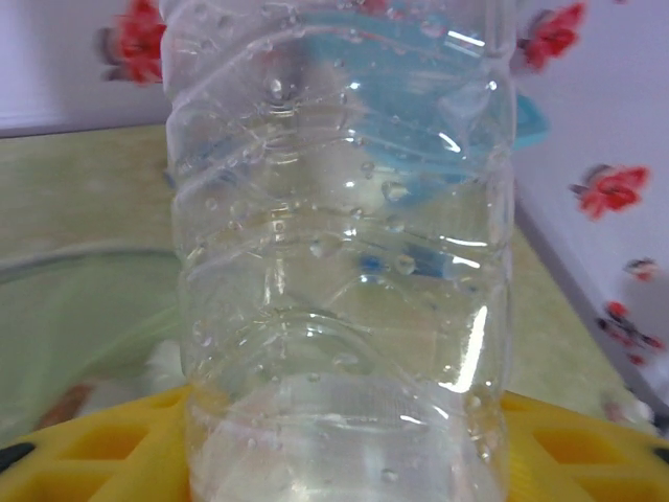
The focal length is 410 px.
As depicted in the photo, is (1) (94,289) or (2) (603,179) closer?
(1) (94,289)

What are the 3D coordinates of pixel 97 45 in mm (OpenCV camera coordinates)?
(-270, -233, 463)

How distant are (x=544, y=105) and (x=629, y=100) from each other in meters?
0.134

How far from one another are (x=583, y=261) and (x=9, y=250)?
0.857 metres

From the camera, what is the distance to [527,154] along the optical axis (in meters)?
0.777

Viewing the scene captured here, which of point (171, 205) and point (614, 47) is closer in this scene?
point (171, 205)

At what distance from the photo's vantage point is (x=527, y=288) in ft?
2.249

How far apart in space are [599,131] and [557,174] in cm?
9.8

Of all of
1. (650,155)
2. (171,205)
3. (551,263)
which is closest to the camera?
(171,205)

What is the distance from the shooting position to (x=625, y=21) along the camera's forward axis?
23.63 inches

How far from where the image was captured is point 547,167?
75.2 centimetres

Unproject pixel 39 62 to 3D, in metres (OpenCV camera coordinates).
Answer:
(-0.326, -0.208, 0.448)

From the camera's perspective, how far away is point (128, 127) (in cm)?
57.4

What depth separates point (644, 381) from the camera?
70.3cm

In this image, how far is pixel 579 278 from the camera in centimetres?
75.7

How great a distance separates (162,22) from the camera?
0.474 meters

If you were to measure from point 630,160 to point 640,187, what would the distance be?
4.5 cm

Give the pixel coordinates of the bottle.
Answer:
(344, 260)
